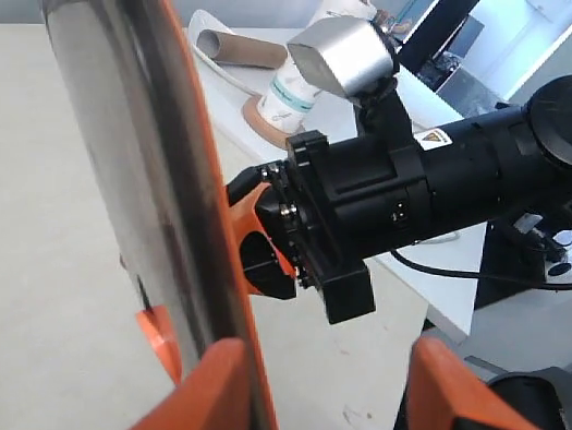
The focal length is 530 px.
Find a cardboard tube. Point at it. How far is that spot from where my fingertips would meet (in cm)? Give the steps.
Where the fingertips would meet: at (329, 380), depth ≈ 12.0 cm
Cardboard tube: at (226, 48), depth ≈ 105.4 cm
Forward = object depth − fingertip depth = 105.4 − 12.0 = 93.4 cm
Right of the fingertips ≈ -18.9 cm
Down from the fingertips ≈ -40.1 cm
Total distance = √(forward² + right² + down²) = √(93.4² + (-18.9)² + (-40.1)²) = 103.4 cm
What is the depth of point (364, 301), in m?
0.22
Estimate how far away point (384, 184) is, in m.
0.25
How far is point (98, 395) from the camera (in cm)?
42.2
